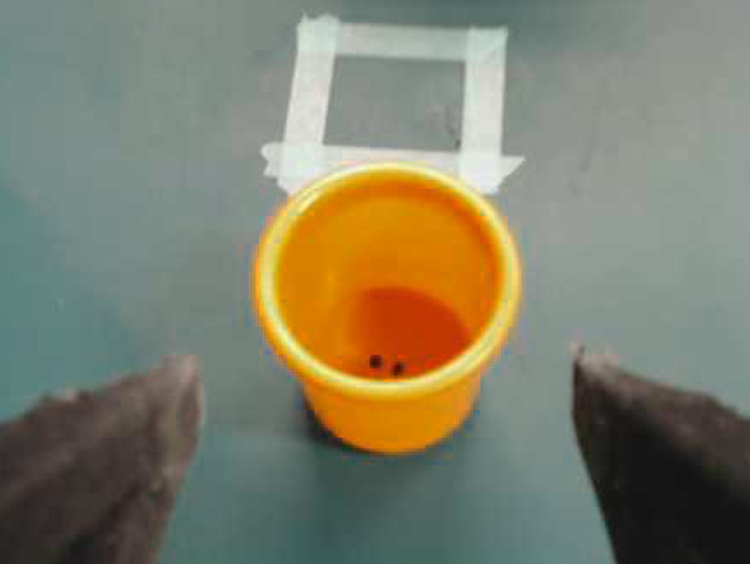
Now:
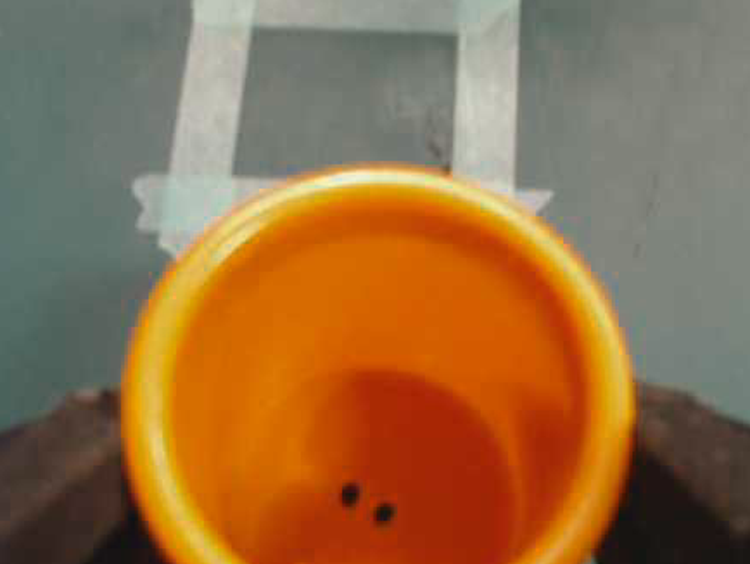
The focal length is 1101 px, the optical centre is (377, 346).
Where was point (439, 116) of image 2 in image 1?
[454, 111]
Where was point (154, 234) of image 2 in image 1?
[275, 178]
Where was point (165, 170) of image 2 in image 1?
[281, 140]
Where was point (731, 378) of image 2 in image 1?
[629, 269]
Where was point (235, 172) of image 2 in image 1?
[325, 142]
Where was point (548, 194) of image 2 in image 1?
[522, 159]
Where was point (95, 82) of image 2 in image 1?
[235, 86]
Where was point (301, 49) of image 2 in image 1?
[366, 68]
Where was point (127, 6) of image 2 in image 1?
[254, 39]
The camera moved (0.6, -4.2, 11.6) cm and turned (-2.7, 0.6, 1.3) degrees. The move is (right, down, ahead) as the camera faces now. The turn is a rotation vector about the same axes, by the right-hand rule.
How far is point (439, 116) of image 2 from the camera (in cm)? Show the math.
Match in image 1: (454, 111)
Lens distortion: small
Without the rotation = (454, 111) rotated by (2.7, -0.6, -1.3) degrees = (437, 55)
Shift in y = 55 - 116 = -61 px
Pixels from centre = 55 - 346 = -291 px
Depth = (focal length × move down - pixels from centre × move ahead) / shift = (1101 × (-4.2) - (-291) × 11.6) / (-61) = (-4624.2 - (-3375.6)) / (-61) = -1248.6 / (-61) = 20.5 cm
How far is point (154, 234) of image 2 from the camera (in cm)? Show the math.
Match in image 1: (275, 178)
Lens distortion: small
Without the rotation = (275, 178) rotated by (2.7, -0.6, -1.3) degrees = (258, 127)
Shift in y = 127 - 234 = -107 px
Pixels from centre = 127 - 346 = -219 px
Depth = (focal length × move down - pixels from centre × move ahead) / shift = (1101 × (-4.2) - (-219) × 11.6) / (-107) = (-4624.2 - (-2540.4)) / (-107) = -2083.8 / (-107) = 19.5 cm
